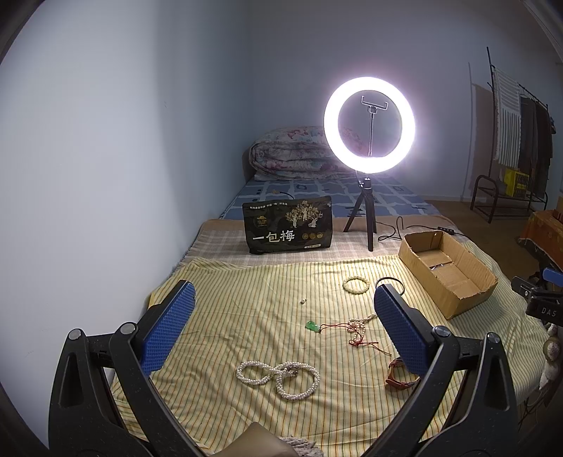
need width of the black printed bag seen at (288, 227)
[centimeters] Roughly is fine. 14 centimeters
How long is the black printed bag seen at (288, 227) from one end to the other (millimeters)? 236 millimeters
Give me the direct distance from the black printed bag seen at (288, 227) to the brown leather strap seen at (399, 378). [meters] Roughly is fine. 0.44 meters
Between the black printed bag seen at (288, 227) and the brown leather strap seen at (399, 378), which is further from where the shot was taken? The black printed bag
